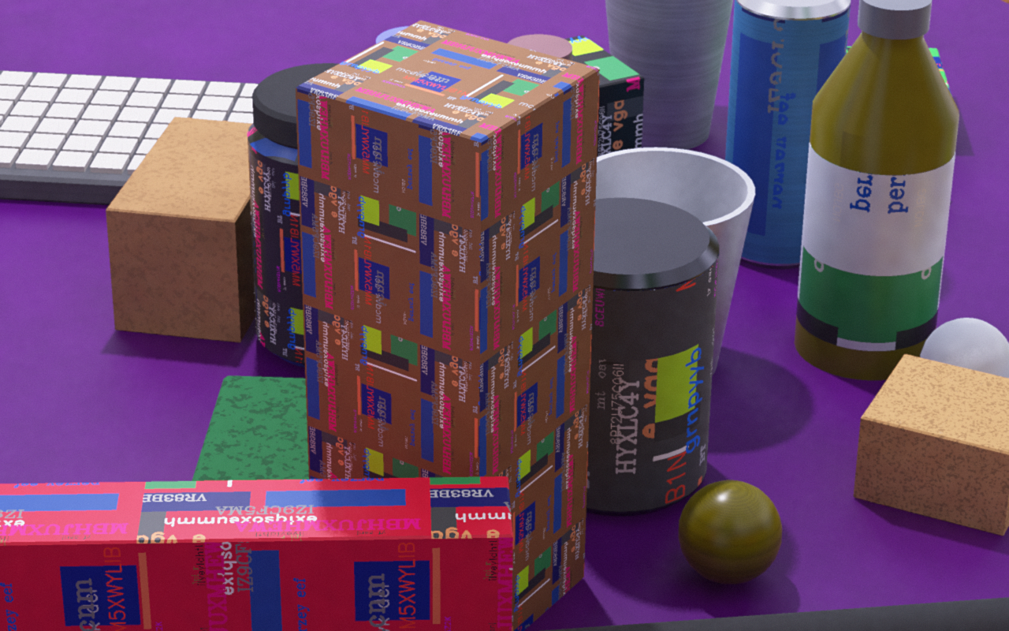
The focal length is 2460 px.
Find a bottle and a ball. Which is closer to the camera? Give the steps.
Bottle: at (876, 199), depth ≈ 104.0 cm
Ball: at (730, 532), depth ≈ 92.3 cm
Comparison: 92.3 < 104.0
Closer to the camera: ball
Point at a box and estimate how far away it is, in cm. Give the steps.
Position in the image: (185, 236)
Endpoints: (107, 231), (251, 229)
Span in the image = √((251 − 107)² + (231 − 229)²) = 144 px
True span ≈ 6.3 cm
Distance from the camera = focal length × true span ÷ span in the image = 2460 × 6.3 ÷ 144 = 107.6 cm
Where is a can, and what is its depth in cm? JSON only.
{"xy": [779, 112], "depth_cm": 113.0}
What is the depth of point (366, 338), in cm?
85.9
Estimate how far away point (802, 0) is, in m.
1.116
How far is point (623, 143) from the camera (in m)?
1.199
